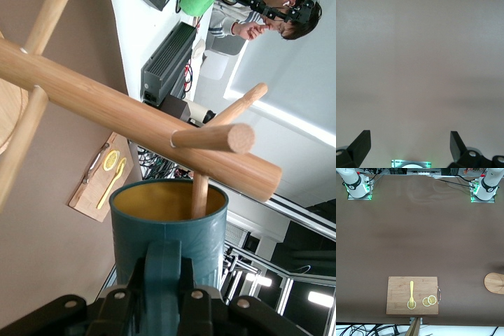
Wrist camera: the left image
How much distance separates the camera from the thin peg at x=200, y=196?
That's 0.170 metres.
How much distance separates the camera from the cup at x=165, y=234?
That's 0.146 metres.
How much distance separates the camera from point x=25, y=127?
That's 0.154 metres.
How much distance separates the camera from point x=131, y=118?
That's 0.159 metres.
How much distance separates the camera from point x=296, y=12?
That's 1.051 metres.
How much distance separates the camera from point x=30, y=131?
That's 0.157 metres.
